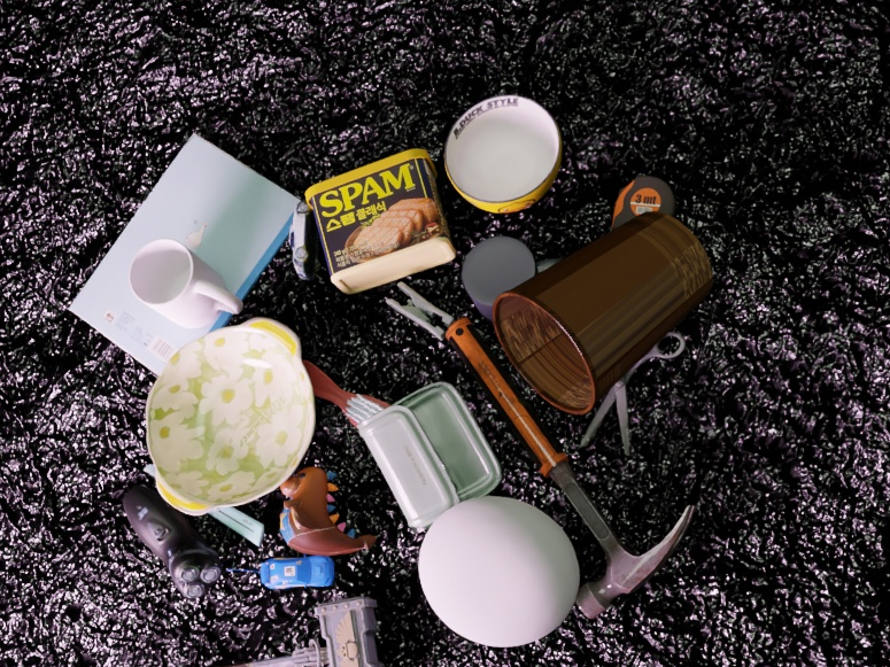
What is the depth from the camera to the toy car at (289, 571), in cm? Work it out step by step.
Opposite edges: (254, 573), (334, 569)
Physical span across the view ≈ 8.1 cm
Span in pixels = √((334 - 254)² + (573 - 569)²) = 80 px
Focal length ≈ 1050 px
Distance = focal length × physical span / span in pixels = 1050 × 8.1 / 80 = 106.3 cm
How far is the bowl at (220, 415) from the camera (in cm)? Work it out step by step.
Opposite edges: (233, 325), (233, 506)
Physical span across the view ≈ 19.1 cm
Span in pixels = 506 - 325 = 181 px
Distance = focal length × physical span / span in pixels = 1050 × 19.1 / 181 = 110.8 cm
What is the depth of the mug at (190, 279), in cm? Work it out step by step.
Opposite edges: (151, 241), (237, 314)
Physical span across the view ≈ 12.0 cm
Span in pixels = √((237 - 151)² + (314 - 241)²) = 113 px
Distance = focal length × physical span / span in pixels = 1050 × 12.0 / 113 = 111.5 cm
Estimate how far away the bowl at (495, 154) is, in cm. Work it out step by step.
Opposite edges: (503, 95), (503, 213)
Physical span across the view ≈ 12.1 cm
Span in pixels = 213 - 95 = 118 px
Distance = focal length × physical span / span in pixels = 1050 × 12.1 / 118 = 107.7 cm
